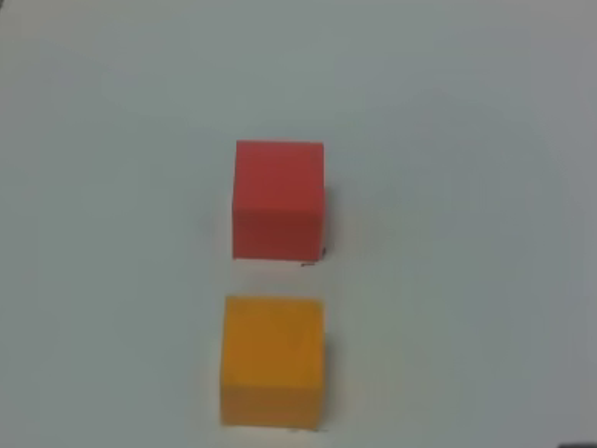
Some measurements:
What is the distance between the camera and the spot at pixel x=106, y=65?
516 millimeters

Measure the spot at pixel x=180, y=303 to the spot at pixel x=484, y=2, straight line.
268 millimeters

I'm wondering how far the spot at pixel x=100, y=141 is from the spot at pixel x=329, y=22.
154 millimeters

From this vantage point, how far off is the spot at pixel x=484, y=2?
562 millimeters

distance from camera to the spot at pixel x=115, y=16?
540 millimeters

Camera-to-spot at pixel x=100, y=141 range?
482 millimeters

